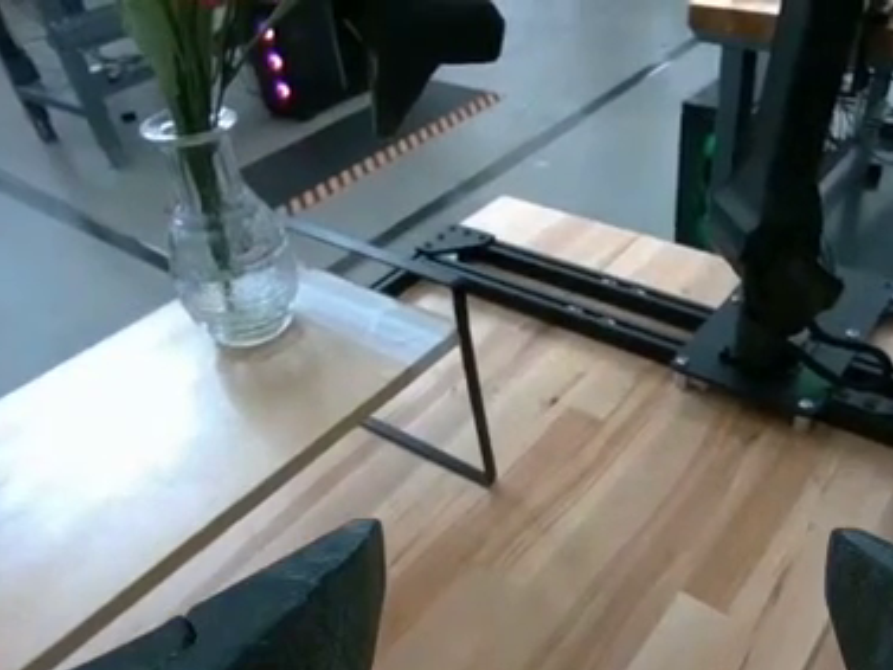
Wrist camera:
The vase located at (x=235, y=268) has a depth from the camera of 43 centimetres.
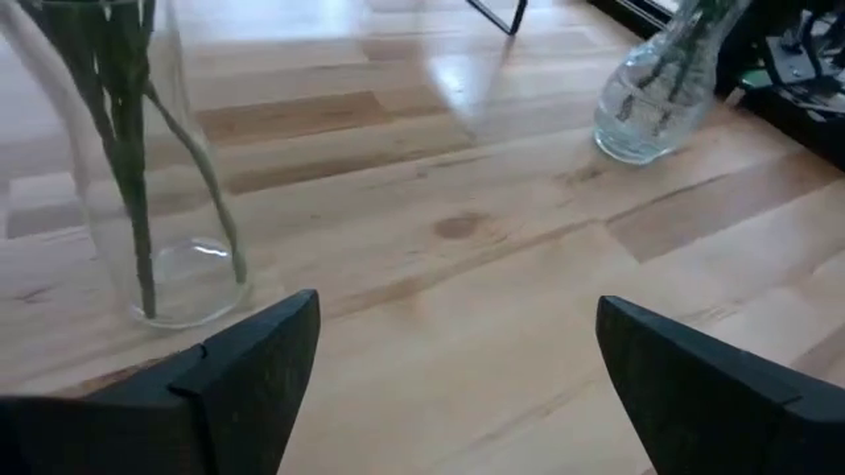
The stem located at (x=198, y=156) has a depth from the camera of 26 centimetres.
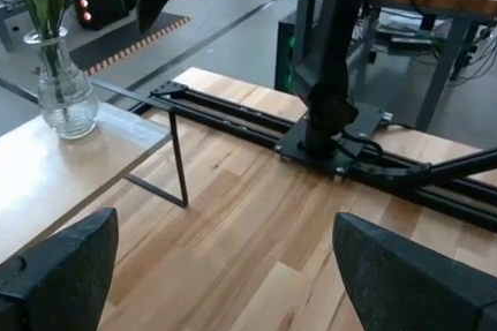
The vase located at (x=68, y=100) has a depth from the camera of 44 centimetres.
